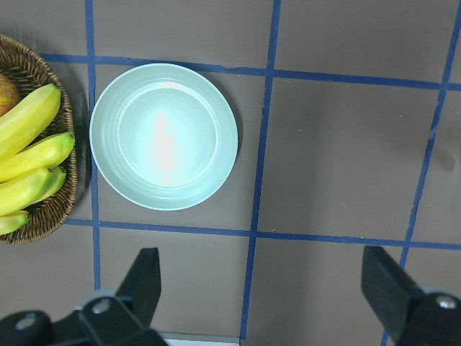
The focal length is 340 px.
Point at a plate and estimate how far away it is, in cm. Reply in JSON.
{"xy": [163, 129], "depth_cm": 46.4}
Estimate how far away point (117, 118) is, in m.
0.46
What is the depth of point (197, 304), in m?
0.55
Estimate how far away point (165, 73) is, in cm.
43.5
